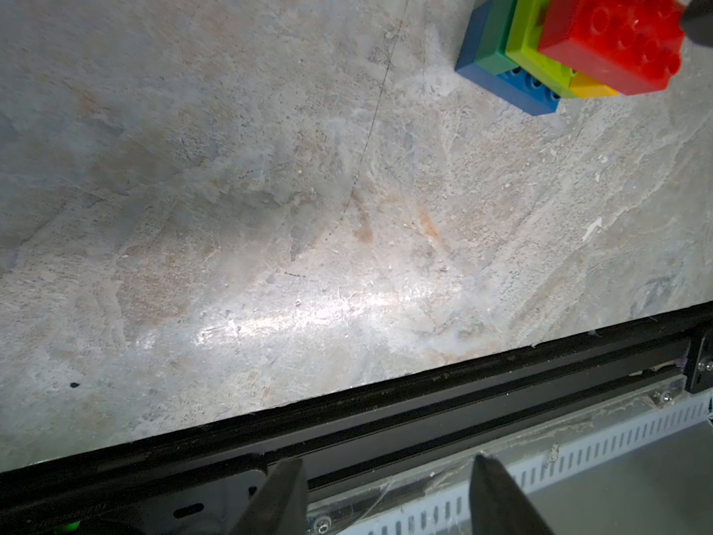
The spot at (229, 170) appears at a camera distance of 18.1 cm.
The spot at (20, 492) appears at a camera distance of 19.3 cm.
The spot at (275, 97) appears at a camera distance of 17.9 cm.
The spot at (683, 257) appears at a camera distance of 28.9 cm.
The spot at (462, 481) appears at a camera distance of 27.0 cm.
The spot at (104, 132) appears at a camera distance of 16.5 cm.
